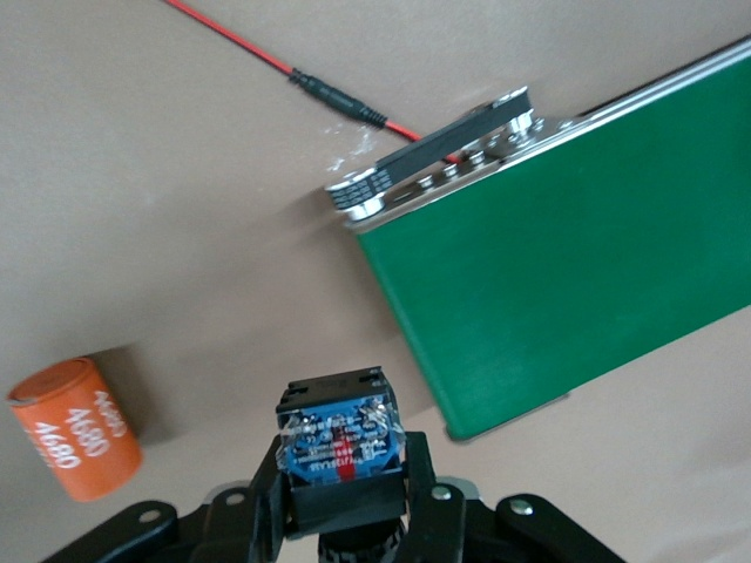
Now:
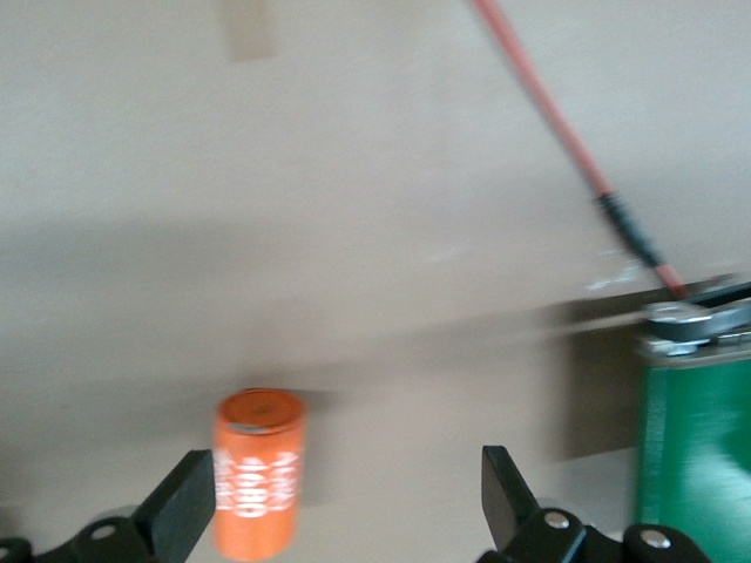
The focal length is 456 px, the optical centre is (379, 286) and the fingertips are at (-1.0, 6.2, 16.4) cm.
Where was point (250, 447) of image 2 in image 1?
[34, 415]
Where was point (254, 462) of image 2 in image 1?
[43, 426]
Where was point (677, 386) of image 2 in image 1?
[384, 244]
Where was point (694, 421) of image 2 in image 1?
[421, 269]
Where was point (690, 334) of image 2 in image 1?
[362, 194]
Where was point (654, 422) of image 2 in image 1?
[385, 284]
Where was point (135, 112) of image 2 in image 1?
out of view
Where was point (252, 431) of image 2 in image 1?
[29, 402]
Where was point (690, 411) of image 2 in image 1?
[410, 261]
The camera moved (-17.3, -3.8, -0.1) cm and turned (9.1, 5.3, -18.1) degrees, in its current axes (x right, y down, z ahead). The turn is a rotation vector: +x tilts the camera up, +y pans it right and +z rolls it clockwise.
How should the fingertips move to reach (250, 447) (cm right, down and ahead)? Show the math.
Match in image 1: (34, 415)
Lens distortion: small
With the camera's turn undone = (34, 415) rotated by (-9.1, -5.3, 18.1) degrees = (-93, 372)
Disparity in x = -93 - 250 = -343 px
Pixels from centre = -93 - 379 = -472 px
Depth = (focal length × move right - pixels from centre × move ahead) / disparity = (456 × (-17.3) - (-472) × (-0.1)) / (-343) = (-7888.8 - 47.2) / (-343) = -7936 / (-343) = 23.1 cm
Right of the camera = (x - centre x) × depth / focal length = (250 - 379) × 23.1 / 456 = -6.5 cm
Down from the camera = (y - centre y) × depth / focal length = (447 - 286) × 23.1 / 456 = 8.2 cm
Offset = (right, down, depth) - fingertips = (-6.5, 8.2, 23.1) - (-1.0, 6.2, 16.4) = (-5.5, 2.0, 6.7) cm
If I closed now, would that point be between the fingertips? no
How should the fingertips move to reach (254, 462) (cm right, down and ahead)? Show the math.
Match in image 1: (43, 426)
Lens distortion: small
With the camera's turn undone = (43, 426) rotated by (-9.1, -5.3, 18.1) degrees = (-89, 387)
Disparity in x = -89 - 254 = -343 px
Pixels from centre = -89 - 379 = -468 px
Depth = (focal length × move right - pixels from centre × move ahead) / disparity = (456 × (-17.3) - (-468) × (-0.1)) / (-343) = (-7888.8 - 46.8) / (-343) = -7935.6 / (-343) = 23.1 cm
Right of the camera = (x - centre x) × depth / focal length = (254 - 379) × 23.1 / 456 = -6.3 cm
Down from the camera = (y - centre y) × depth / focal length = (462 - 286) × 23.1 / 456 = 8.9 cm
Offset = (right, down, depth) - fingertips = (-6.3, 8.9, 23.1) - (-1.0, 6.2, 16.4) = (-5.3, 2.7, 6.7) cm
If I closed now, would that point be between the fingertips? no
